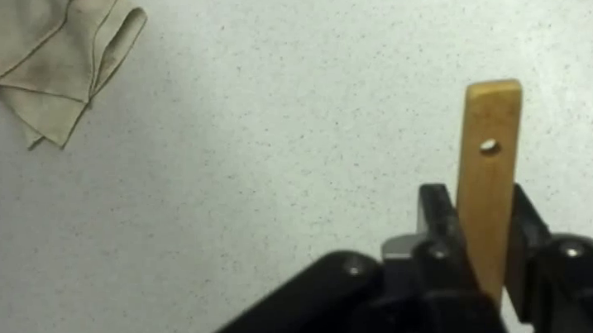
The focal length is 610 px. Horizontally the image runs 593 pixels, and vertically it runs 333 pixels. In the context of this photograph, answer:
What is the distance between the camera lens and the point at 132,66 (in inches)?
19.65

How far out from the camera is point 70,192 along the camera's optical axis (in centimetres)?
48.8

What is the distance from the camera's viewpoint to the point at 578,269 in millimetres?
116

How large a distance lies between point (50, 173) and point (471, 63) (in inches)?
13.21

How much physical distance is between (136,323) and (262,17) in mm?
238

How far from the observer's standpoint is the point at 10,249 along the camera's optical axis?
0.495 metres

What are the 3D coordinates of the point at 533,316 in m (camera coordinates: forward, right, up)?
(0.131, 0.052, -0.033)

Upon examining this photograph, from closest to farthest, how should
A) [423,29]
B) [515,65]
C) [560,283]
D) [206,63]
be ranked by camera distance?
[560,283] → [515,65] → [423,29] → [206,63]

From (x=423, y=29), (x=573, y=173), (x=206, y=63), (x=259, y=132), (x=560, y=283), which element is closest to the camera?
(x=560, y=283)

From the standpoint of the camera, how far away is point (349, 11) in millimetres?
436

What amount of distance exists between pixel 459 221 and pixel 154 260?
334 millimetres

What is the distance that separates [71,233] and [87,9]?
0.182 meters

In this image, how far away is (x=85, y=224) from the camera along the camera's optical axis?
0.474m

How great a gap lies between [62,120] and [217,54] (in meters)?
0.139

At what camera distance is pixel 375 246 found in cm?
38.2

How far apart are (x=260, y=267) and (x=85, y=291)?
13.7cm

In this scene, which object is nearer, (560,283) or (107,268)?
(560,283)

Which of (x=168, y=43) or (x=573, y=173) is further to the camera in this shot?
(x=168, y=43)

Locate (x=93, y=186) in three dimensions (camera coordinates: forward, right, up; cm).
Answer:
(48.1, -15.4, -1.5)

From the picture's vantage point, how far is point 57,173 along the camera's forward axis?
49.8 cm

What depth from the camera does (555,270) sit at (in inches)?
4.57

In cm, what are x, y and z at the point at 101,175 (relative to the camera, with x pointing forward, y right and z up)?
(48.0, -14.8, -0.6)

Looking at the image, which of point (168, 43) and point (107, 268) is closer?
point (107, 268)
